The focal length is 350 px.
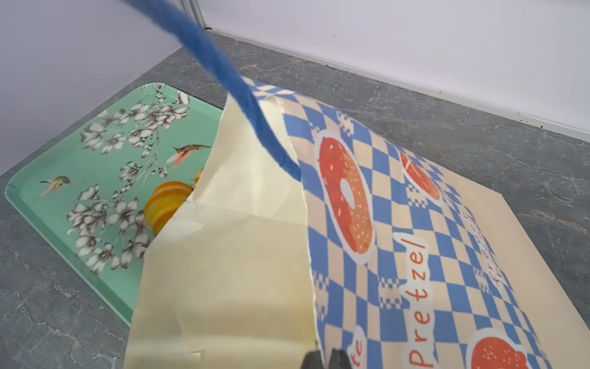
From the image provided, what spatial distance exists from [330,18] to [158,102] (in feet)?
1.190

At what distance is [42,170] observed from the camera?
63.5 cm

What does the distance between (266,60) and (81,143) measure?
37.4cm

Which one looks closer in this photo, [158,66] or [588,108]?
[588,108]

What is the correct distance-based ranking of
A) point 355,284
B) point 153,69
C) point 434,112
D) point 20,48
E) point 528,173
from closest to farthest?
point 355,284, point 528,173, point 434,112, point 20,48, point 153,69

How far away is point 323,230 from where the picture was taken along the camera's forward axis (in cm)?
12.9

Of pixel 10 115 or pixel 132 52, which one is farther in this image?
pixel 132 52

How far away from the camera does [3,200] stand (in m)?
0.610

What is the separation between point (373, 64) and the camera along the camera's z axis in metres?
0.672

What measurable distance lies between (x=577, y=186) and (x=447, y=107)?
212 millimetres

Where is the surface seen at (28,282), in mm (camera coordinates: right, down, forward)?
(-348, 119, 505)

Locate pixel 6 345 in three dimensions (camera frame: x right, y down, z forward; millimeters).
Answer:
(-337, 176, 455)

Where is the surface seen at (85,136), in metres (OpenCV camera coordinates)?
(-0.376, -0.083, 0.673)

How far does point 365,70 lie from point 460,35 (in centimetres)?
19.9

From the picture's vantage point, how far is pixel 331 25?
672mm

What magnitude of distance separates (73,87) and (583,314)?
35.73 inches

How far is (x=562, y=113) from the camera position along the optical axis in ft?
1.695

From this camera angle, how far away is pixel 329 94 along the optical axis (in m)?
0.638

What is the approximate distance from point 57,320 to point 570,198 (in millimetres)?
656

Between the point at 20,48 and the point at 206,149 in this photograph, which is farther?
the point at 20,48

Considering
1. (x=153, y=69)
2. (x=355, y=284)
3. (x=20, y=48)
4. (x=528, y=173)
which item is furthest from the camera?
(x=153, y=69)

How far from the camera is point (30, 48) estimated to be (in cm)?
68.1

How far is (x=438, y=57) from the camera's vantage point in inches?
22.92
